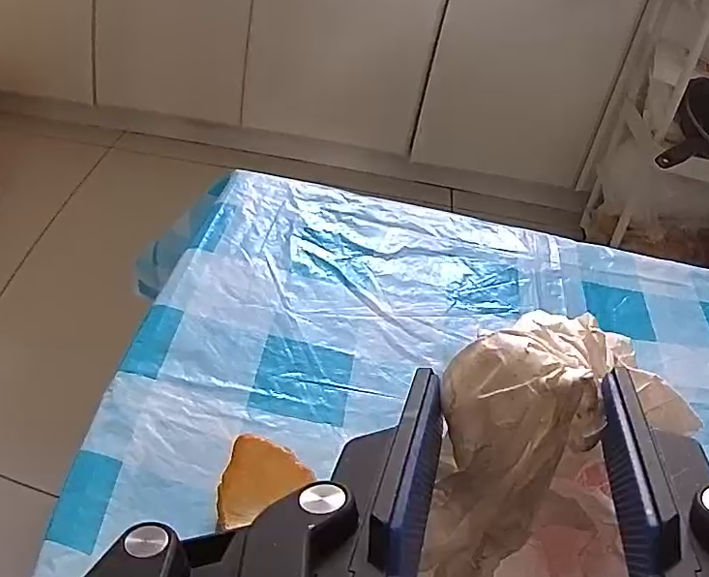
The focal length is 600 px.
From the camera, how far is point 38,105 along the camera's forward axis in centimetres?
124.5

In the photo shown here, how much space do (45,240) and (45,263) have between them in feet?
0.210

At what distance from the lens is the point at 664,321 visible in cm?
42.6

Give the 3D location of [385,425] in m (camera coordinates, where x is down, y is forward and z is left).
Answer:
(0.078, 0.337, -0.016)

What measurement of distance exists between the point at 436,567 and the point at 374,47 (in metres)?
1.080

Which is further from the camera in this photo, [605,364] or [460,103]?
[460,103]

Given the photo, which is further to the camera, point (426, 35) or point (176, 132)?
point (176, 132)

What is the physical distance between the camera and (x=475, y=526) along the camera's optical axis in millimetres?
119

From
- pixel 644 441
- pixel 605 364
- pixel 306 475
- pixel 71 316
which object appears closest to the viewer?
pixel 644 441

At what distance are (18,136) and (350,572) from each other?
1.469 metres

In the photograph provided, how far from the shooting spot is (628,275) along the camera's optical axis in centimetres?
46.3

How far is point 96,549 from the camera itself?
9.97 inches

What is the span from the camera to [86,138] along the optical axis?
4.142ft

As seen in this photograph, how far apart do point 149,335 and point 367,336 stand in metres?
0.140

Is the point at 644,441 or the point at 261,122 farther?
the point at 261,122

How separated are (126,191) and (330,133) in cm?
44.4

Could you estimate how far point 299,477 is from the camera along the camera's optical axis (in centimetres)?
29.2

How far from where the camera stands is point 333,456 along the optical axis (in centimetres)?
31.8

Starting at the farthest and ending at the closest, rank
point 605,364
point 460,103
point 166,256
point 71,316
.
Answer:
1. point 460,103
2. point 71,316
3. point 166,256
4. point 605,364

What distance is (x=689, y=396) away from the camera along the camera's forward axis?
1.211ft

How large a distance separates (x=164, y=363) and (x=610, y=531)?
0.920ft

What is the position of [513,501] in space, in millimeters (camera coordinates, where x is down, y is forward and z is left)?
(45, 116, -31)

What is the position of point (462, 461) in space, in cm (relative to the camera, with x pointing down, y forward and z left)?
(3.7, 12.2, -2.2)
